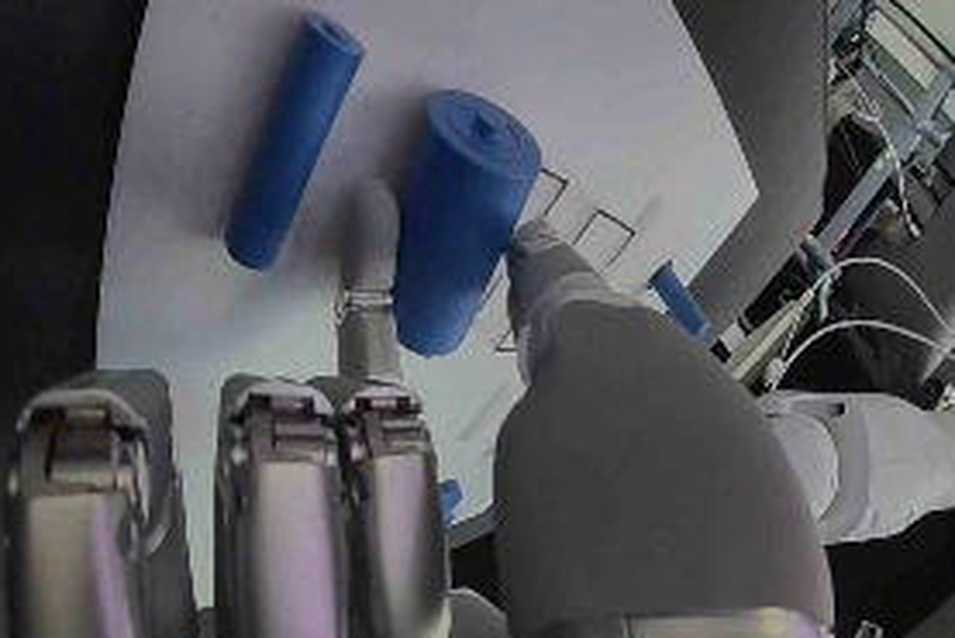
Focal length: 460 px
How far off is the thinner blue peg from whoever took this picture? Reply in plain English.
0.093 metres.
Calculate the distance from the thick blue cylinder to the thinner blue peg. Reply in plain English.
Looks like 0.043 metres.
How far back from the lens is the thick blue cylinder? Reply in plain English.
It's 0.115 metres away.
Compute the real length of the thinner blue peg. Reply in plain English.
My estimate is 0.050 metres.
